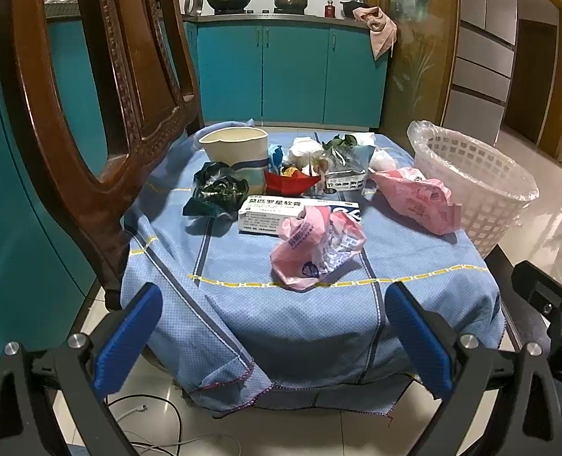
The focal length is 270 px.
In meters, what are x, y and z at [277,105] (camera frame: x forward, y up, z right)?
(1.690, 0.828, -0.022)

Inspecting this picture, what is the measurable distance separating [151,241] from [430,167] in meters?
0.41

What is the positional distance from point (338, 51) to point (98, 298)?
1812 millimetres

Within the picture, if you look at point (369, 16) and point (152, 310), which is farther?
point (369, 16)

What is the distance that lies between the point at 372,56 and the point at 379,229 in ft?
5.52

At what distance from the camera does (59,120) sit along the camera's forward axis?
134mm

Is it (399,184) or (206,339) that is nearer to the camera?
(206,339)

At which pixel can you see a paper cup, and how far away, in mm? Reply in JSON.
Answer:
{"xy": [235, 148], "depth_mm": 292}

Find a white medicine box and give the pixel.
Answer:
[283,212]

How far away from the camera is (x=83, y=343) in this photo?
0.199 feet

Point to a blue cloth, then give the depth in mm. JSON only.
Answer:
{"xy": [283, 300], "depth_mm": 229}

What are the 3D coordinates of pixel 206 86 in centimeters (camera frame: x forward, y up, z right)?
(158.3, 94.4, -50.0)

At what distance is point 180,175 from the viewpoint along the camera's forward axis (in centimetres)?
39.2

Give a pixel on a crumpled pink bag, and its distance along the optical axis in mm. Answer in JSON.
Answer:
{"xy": [314, 247], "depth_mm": 225}

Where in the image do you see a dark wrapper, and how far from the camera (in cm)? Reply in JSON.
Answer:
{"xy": [215, 190], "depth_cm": 29.3}

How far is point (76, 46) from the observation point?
417mm

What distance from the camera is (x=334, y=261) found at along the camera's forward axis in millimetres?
241

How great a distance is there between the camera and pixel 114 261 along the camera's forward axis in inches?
8.12

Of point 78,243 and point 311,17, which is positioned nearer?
point 78,243

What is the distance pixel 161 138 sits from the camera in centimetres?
31.5

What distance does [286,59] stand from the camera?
1.48 meters

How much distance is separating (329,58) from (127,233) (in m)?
1.71
